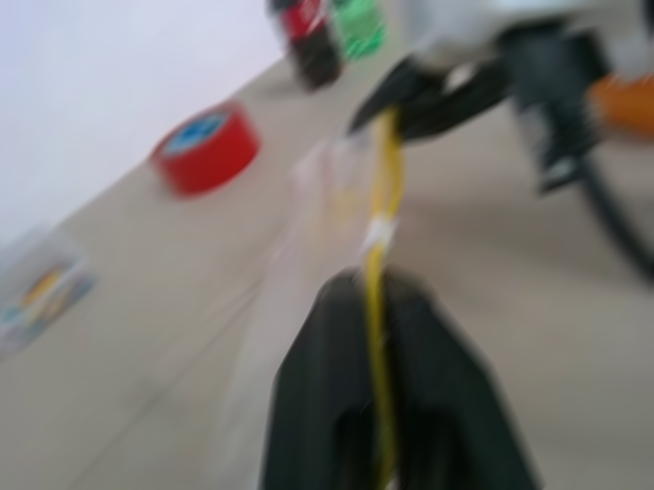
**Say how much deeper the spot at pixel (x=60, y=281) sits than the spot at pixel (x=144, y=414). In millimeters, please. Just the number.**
132

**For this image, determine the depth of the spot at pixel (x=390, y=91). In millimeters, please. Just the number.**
171

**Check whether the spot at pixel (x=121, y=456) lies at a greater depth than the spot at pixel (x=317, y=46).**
nope

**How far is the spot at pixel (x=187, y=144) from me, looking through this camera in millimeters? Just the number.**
424

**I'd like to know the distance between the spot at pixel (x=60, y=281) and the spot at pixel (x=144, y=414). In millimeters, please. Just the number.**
202

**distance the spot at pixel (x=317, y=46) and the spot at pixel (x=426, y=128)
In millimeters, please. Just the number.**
329

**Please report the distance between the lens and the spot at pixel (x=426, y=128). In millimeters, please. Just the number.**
191

